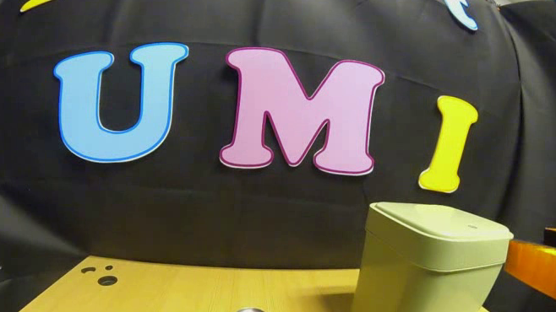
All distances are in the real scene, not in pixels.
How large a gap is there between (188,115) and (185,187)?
7.35 inches

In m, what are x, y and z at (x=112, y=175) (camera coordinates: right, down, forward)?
(-0.388, 0.034, 0.558)

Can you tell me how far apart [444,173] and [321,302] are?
50.9 cm

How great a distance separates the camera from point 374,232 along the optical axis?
39.5 centimetres

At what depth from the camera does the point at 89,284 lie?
0.475m

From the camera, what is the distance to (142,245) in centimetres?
60.8

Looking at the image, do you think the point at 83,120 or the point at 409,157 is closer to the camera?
the point at 83,120

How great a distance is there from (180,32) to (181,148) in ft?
1.034

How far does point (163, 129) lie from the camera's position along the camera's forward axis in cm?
55.5

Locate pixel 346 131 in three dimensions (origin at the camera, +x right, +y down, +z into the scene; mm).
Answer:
(159, -71, 618)

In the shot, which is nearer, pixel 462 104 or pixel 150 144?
pixel 150 144

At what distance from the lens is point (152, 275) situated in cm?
57.5

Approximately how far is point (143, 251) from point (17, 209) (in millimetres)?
425

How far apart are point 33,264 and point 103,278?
27.2cm

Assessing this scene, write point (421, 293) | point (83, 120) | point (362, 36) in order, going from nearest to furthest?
point (421, 293) → point (83, 120) → point (362, 36)

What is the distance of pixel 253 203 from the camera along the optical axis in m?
0.621

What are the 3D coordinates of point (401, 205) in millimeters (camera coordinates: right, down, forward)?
(218, 86, 434)

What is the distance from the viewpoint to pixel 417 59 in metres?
0.616

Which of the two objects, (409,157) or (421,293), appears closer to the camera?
(421,293)

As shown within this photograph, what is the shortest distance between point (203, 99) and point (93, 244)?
530 mm

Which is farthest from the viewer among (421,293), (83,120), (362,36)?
(362,36)

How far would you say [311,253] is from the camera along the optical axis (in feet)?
2.168

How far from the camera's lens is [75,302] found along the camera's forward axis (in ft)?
1.272
